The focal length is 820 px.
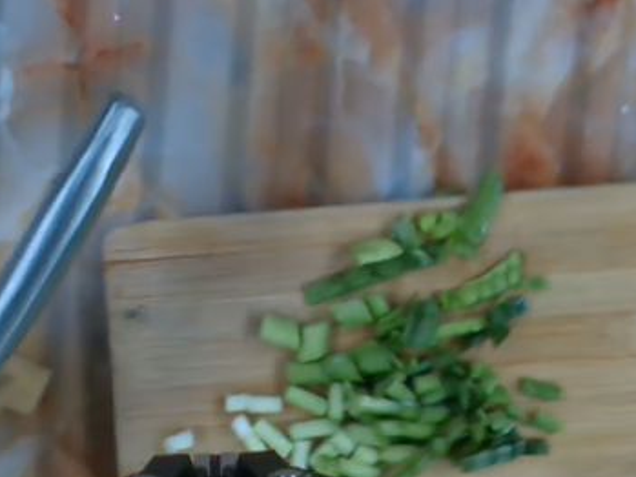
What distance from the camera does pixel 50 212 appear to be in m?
0.300

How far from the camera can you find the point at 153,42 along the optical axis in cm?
39.2

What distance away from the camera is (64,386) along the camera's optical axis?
39.4 centimetres

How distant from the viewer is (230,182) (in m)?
0.398

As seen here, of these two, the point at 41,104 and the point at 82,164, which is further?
the point at 41,104

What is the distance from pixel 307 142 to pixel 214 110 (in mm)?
48

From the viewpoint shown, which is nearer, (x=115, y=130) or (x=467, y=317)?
(x=115, y=130)

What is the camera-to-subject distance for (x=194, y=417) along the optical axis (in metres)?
0.383

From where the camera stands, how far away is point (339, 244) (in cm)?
38.7

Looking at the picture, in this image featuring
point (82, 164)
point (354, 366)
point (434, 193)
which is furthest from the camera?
point (434, 193)

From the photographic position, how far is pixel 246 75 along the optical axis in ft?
1.303

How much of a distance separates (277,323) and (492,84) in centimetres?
15.5

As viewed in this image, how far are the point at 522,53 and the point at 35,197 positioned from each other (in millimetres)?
244

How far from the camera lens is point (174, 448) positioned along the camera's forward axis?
37.9 centimetres

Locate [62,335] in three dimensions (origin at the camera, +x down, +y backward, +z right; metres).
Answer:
(0.048, -0.393, -0.125)

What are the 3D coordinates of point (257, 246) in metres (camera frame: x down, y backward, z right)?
(0.004, -0.384, -0.028)

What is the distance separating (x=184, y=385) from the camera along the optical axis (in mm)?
382

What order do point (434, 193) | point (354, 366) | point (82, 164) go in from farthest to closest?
point (434, 193)
point (354, 366)
point (82, 164)

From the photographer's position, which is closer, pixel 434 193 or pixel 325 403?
pixel 325 403

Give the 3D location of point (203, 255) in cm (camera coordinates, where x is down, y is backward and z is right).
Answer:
(0.8, -38.1, -5.3)

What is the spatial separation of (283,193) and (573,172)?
13.9 cm

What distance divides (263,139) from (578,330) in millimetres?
172

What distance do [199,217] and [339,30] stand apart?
4.45 inches
